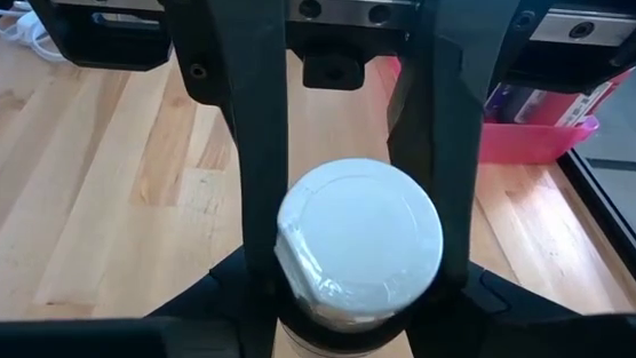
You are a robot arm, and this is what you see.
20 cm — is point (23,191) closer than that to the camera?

No

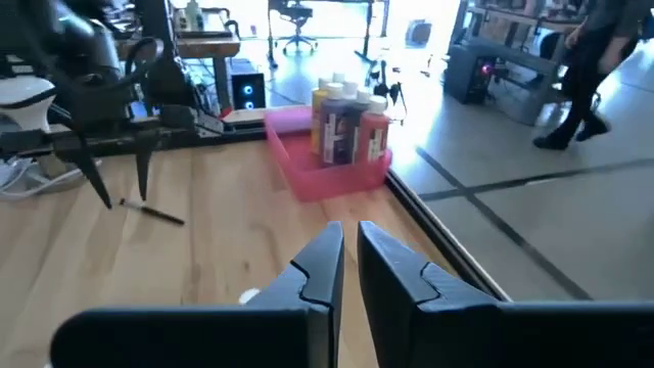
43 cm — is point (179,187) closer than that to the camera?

No

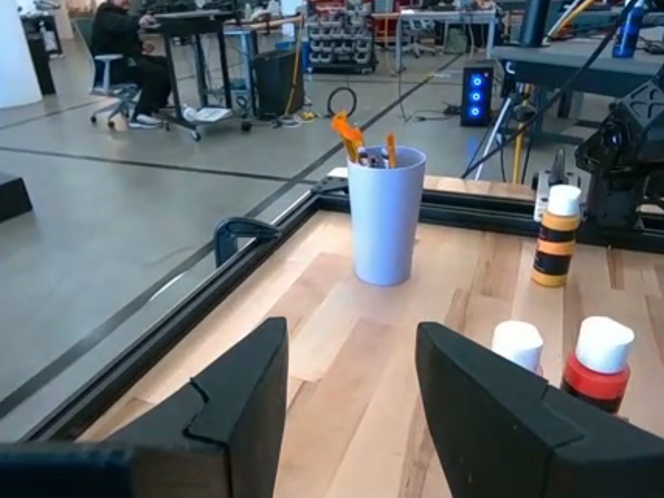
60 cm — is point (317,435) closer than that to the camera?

Yes

